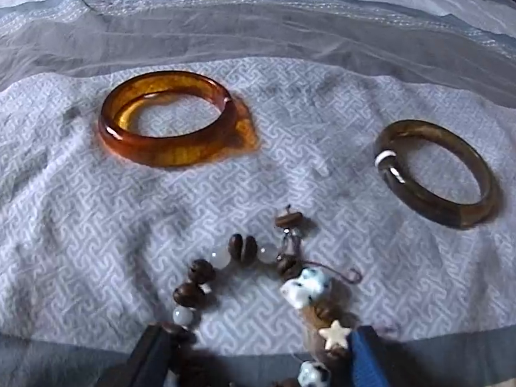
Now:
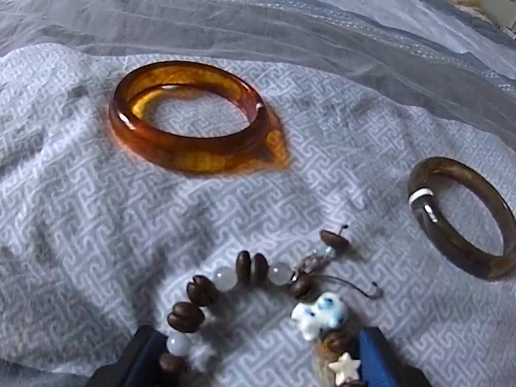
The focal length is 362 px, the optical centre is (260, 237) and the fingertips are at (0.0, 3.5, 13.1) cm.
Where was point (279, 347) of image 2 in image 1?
[257, 301]
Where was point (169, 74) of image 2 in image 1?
[149, 84]
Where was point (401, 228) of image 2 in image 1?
[368, 189]
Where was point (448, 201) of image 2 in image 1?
[417, 160]
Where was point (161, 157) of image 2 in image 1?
[144, 157]
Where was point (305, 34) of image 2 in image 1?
[274, 25]
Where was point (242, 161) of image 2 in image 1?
[215, 150]
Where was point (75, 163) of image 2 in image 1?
[73, 170]
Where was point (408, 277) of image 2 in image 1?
[370, 230]
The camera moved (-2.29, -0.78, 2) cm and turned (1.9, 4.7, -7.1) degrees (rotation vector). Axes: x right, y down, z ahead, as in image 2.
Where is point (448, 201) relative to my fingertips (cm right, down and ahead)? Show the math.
Match in image 1: (417, 160)
Lens distortion: too large to triangulate
Estimated depth ≈ 17.0 cm
Right of the camera ≈ 9.8 cm
Down from the camera ≈ -1.9 cm
Offset = (right, down, depth) − fingertips = (9.8, -1.9, 17.0) − (0.0, 3.5, 13.1) = (9.8, -5.4, 3.9) cm
Between the fingers? no
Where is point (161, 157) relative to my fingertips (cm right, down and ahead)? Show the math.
Match in image 1: (144, 157)
Lens distortion: small
With the camera's turn undone = (144, 157) rotated by (-1.9, -4.7, 7.1) degrees = (122, 152)
Disparity in x = 122 − 161 = -39 px
Pixels from centre = 122 − 260 = -138 px
Depth = (focal length × move right − pixels from centre × move ahead) / disparity = (362 × (-2.29) − (-138) × 2) / (-39) = (-828.98 − (-276)) / (-39) = -552.98 / (-39) = 14.2 cm
Right of the camera ≈ -4.1 cm
Down from the camera ≈ -3.3 cm
Offset = (right, down, depth) − fingertips = (-4.1, -3.3, 14.2) − (0.0, 3.5, 13.1) = (-4.1, -6.8, 1.1) cm
Between the fingers? no
